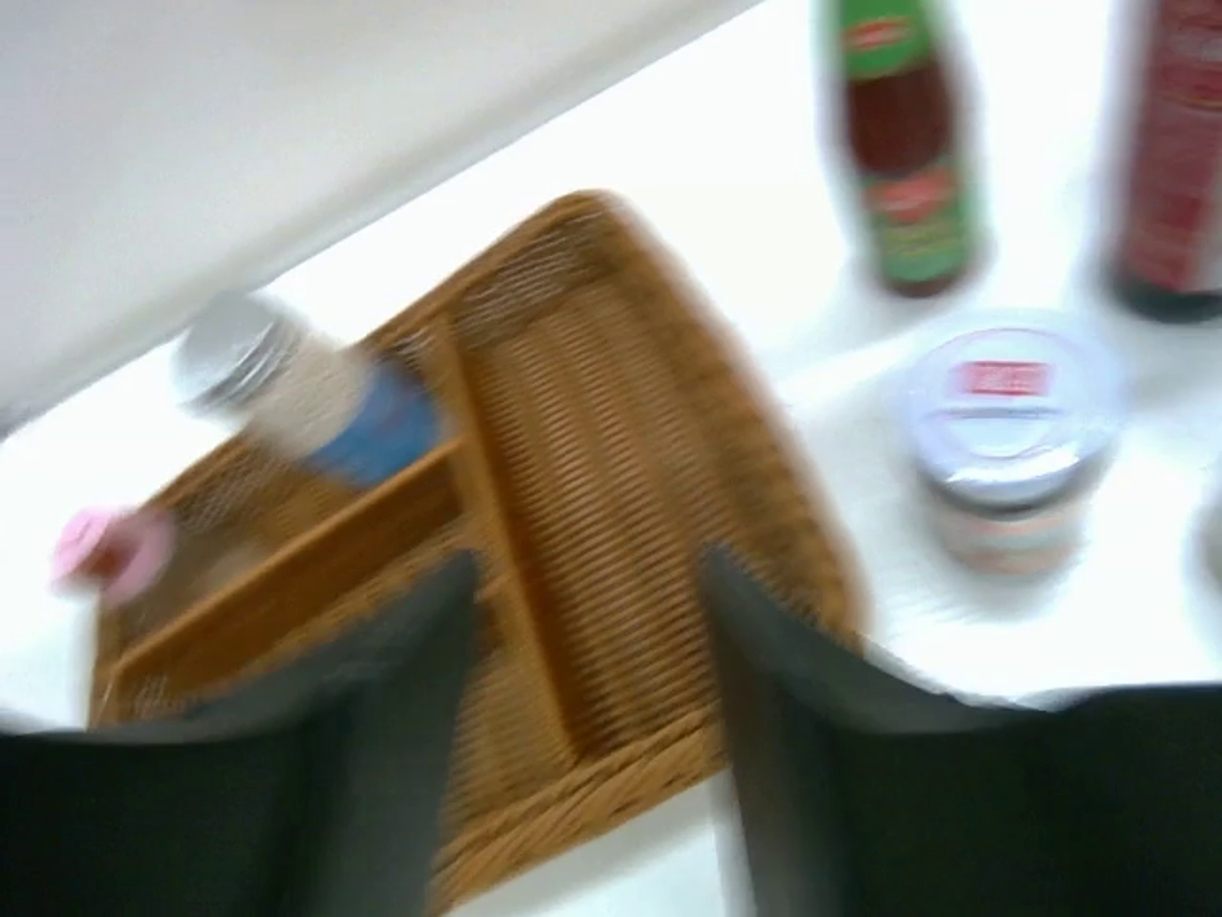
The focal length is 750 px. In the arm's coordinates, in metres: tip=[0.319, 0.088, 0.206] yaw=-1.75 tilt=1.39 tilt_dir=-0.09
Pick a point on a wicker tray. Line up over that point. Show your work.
Wicker tray: at (613, 447)
Spot straight below the gripper: (813, 713)
Error right in the picture ≈ -0.083 m
Error up in the picture ≈ 0.137 m
Picture right, in the arm's axes = (cos(yaw), sin(yaw)) = (cos(-1.75), sin(-1.75)) = (-0.178, -0.984)
Picture up, in the arm's axes = (-sin(yaw), cos(yaw)) = (0.984, -0.178)
Move = error right × picture right + error up × picture up = -0.083 × (-0.178, -0.984) + 0.137 × (0.984, -0.178) = (0.150, 0.057) m
New position = tip + move = (0.319, 0.088) + (0.150, 0.057) = (0.469, 0.145) m
Length of the move = √(0.150² + 0.057²) = 0.160 m
Lined up already (within 0.02 m)? 0.160 ≥ 0.02, so no
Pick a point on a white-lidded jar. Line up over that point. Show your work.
White-lidded jar: at (1012, 405)
Spot straight below the gripper: (813, 713)
Error right in the picture ≈ 0.090 m
Error up in the picture ≈ 0.064 m
Picture right, in the arm's axes = (cos(yaw), sin(yaw)) = (cos(-1.75), sin(-1.75)) = (-0.178, -0.984)
Picture up, in the arm's axes = (-sin(yaw), cos(yaw)) = (0.984, -0.178)
Move = error right × picture right + error up × picture up = 0.090 × (-0.178, -0.984) + 0.064 × (0.984, -0.178) = (0.047, -0.100) m
New position = tip + move = (0.319, 0.088) + (0.047, -0.100) = (0.366, -0.012) m
Length of the move = √(0.047² + (-0.100)²) = 0.110 m
Lined up already (within 0.02 m)? 0.110 ≥ 0.02, so no
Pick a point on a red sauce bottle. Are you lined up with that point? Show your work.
Red sauce bottle: at (898, 119)
Spot straight below the gripper: (813, 713)
Error right in the picture ≈ 0.081 m
Error up in the picture ≈ 0.180 m
Picture right, in the arm's axes = (cos(yaw), sin(yaw)) = (cos(-1.75), sin(-1.75)) = (-0.178, -0.984)
Picture up, in the arm's axes = (-sin(yaw), cos(yaw)) = (0.984, -0.178)
Move = error right × picture right + error up × picture up = 0.081 × (-0.178, -0.984) + 0.180 × (0.984, -0.178) = (0.163, -0.112) m
New position = tip + move = (0.319, 0.088) + (0.163, -0.112) = (0.482, -0.024) m
Length of the move = √(0.163² + (-0.112)²) = 0.198 m
Lined up (within 0.02 m)? 0.198 ≥ 0.02, so no
